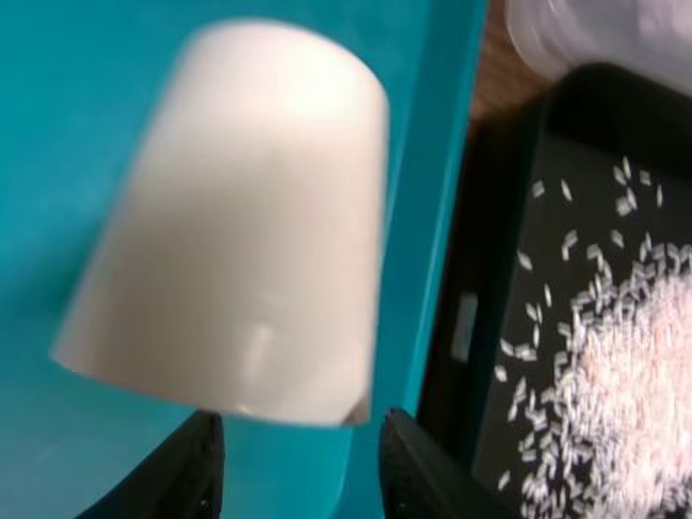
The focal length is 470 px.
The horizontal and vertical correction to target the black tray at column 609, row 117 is 0.116 meters to the right and 0.047 meters up.
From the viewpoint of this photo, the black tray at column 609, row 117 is 0.176 meters away.
